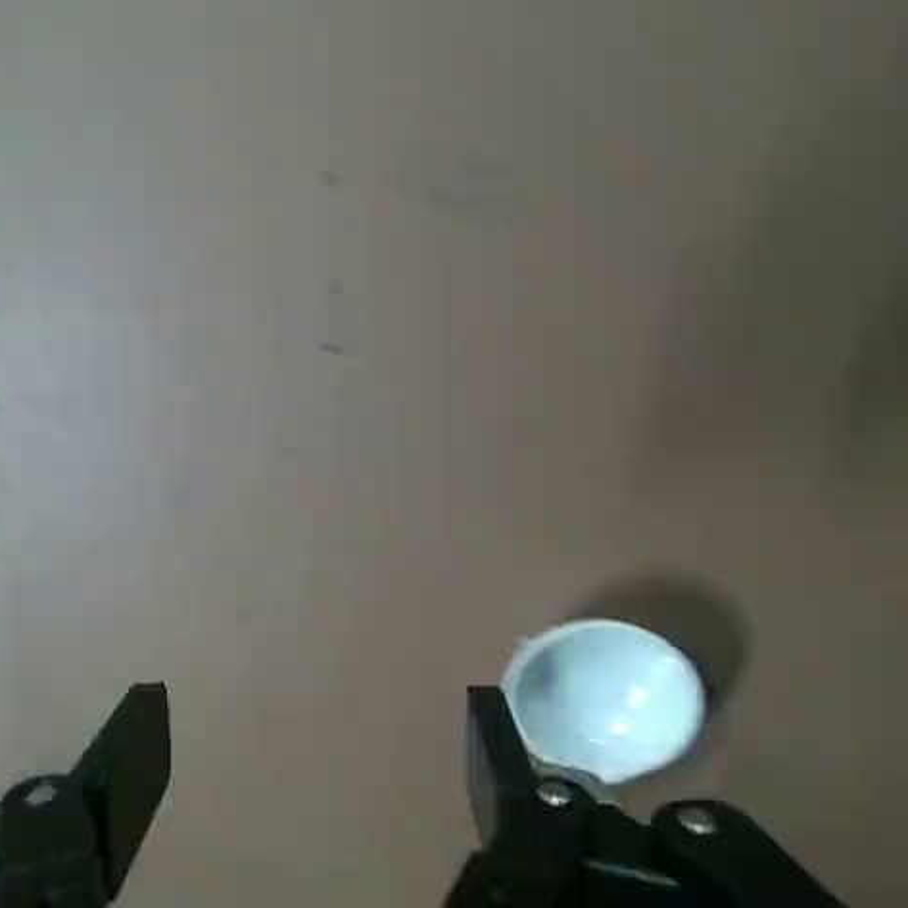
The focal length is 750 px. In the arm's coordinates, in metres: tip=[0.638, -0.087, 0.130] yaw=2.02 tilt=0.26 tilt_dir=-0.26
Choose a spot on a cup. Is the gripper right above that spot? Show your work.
Cup: at (609, 699)
Where the gripper would land: (397, 495)
Gap right in the image: about 0.080 m
Gap up in the image: about -0.072 m
Image right, in the arm's axes = (cos(yaw), sin(yaw)) = (cos(2.02), sin(2.02)) = (-0.434, 0.901)
Image up, in the arm's axes = (-sin(yaw), cos(yaw)) = (-0.901, -0.434)
Move = gap right * image right + gap up * image up = 0.080 * (-0.434, 0.901) + (-0.072) * (-0.901, -0.434) = (0.030, 0.103) m
Target = tip + move = (0.638, -0.087) + (0.030, 0.103) = (0.668, 0.016) m
Length of the move = sqrt(0.030^2 + 0.103^2) = 0.107 m
Lined up (within 0.02 m)? 0.107 >= 0.02, so no
